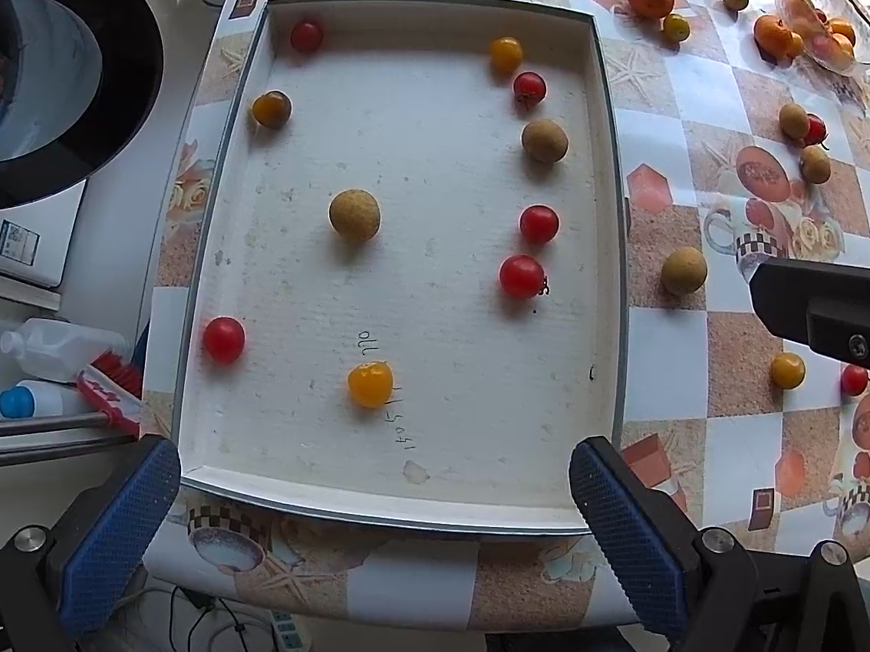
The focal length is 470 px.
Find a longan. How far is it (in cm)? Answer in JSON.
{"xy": [354, 215], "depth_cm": 22.9}
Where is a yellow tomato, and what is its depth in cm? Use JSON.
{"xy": [370, 383], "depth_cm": 22.0}
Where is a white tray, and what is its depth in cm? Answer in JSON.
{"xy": [416, 500], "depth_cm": 22.3}
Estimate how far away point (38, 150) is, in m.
0.590
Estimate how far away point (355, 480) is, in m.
0.229
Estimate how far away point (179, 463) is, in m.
0.104
